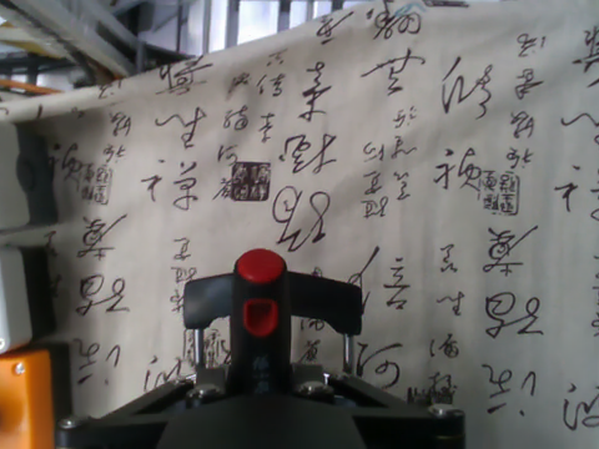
The scene depth at the surface at (487, 231) is 0.421 metres.
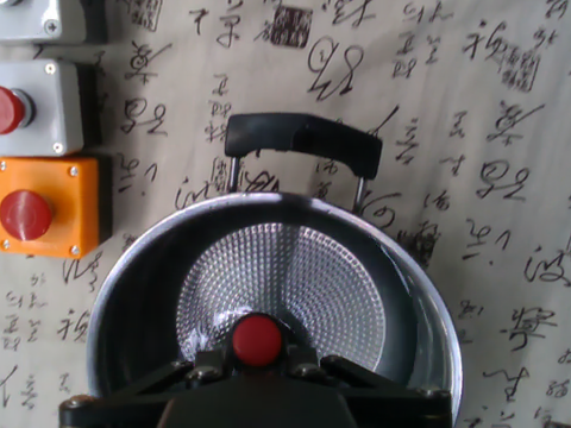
The scene depth at the surface at (502, 371) is 0.495 metres.
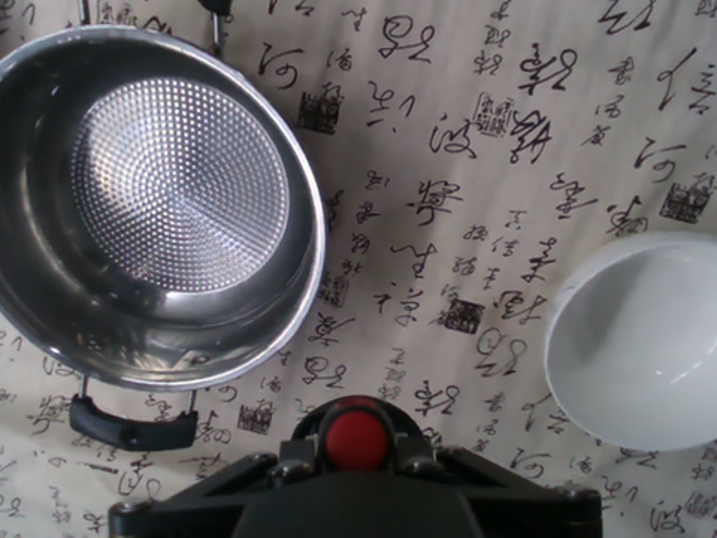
The scene depth at the surface at (513, 351) is 0.532 metres.
